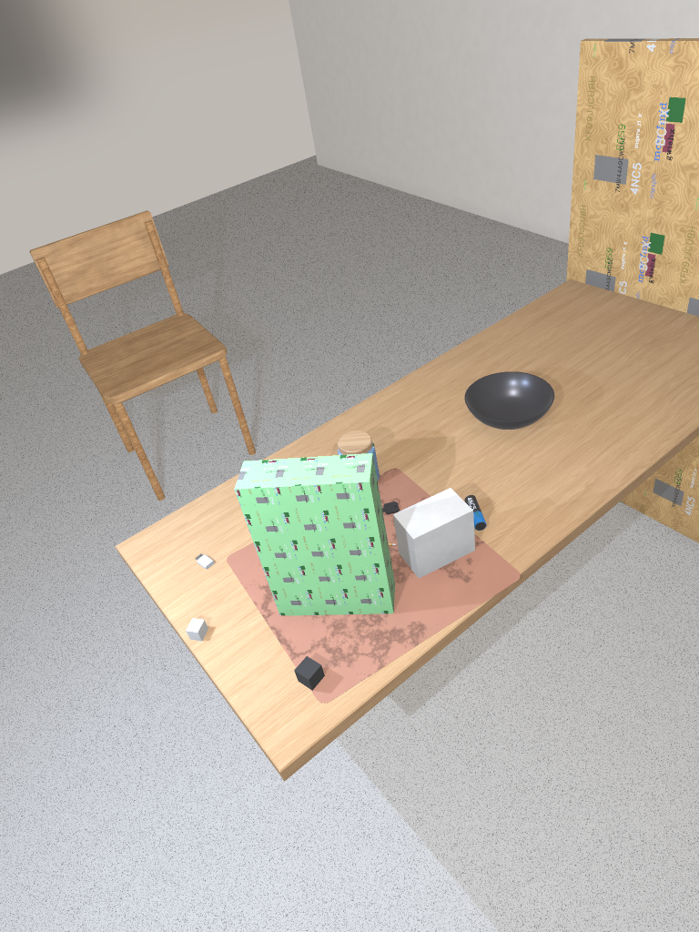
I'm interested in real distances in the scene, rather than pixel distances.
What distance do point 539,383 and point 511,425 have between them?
0.150 meters

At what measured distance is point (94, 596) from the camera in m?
2.093

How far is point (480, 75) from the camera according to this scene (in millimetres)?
3533

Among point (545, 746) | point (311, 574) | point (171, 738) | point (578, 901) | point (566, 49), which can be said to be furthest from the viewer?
point (566, 49)

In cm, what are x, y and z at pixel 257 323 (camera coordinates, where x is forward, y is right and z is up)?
(338.8, -47.7, 73.5)

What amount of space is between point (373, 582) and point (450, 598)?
0.449 feet

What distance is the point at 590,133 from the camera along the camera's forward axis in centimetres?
152.4

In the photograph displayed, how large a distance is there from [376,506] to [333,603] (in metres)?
0.211

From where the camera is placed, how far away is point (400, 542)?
1.086 meters

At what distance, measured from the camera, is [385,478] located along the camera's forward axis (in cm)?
127.2

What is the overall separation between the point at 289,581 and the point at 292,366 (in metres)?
2.109

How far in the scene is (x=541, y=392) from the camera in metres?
1.354

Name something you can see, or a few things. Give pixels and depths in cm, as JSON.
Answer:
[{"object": "bowl", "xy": [509, 400], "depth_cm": 139.2}, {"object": "block", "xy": [197, 629], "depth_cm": 103.3}]

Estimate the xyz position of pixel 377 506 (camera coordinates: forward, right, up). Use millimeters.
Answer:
(907, 38, -56)

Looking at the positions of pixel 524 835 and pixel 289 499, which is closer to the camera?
pixel 289 499

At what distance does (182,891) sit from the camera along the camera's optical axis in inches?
54.98

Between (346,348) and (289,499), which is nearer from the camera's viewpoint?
(289,499)

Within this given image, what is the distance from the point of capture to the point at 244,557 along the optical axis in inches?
46.00
